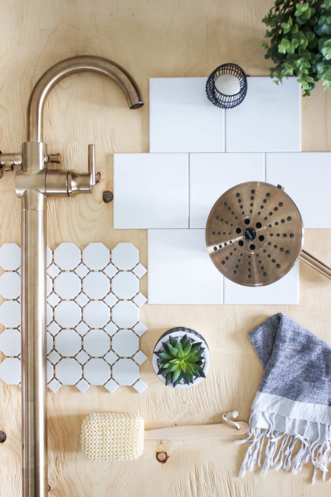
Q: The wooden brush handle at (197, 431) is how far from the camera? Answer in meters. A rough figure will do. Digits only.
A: 0.90
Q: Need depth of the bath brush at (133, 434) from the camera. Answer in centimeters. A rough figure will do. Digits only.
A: 87
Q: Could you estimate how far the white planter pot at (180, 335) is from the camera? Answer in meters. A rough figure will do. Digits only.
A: 0.86
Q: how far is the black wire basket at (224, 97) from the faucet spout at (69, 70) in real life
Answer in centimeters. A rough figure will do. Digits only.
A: 30
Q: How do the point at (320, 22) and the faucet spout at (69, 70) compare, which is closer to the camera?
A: point at (320, 22)
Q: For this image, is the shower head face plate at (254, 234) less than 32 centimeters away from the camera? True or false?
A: False
